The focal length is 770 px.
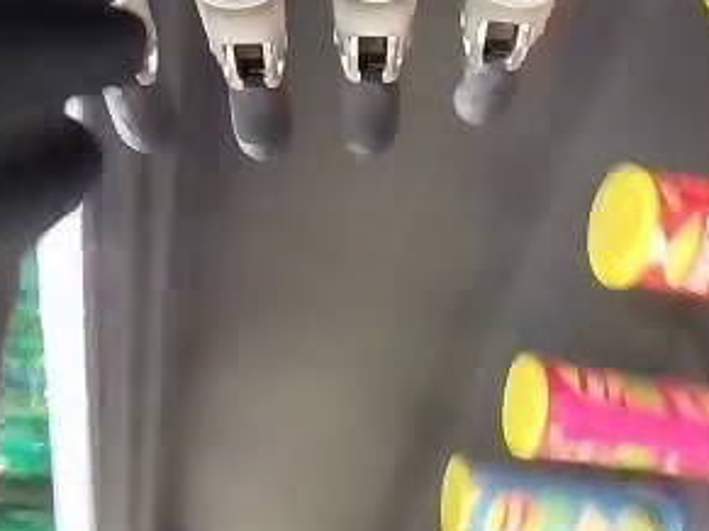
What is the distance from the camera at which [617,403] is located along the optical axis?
0.502 metres

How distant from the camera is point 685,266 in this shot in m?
0.379

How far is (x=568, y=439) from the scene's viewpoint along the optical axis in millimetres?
496

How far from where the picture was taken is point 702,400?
51.3 cm

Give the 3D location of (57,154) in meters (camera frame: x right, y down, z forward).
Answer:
(-0.030, -0.011, 0.076)

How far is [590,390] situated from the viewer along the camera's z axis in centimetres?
50.6

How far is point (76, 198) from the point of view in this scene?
3.22 inches

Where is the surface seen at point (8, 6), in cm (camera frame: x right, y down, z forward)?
(-2.7, -2.1, 6.0)

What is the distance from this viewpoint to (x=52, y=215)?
7.9cm

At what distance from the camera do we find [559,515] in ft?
2.177

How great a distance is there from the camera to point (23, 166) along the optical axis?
2.87 inches
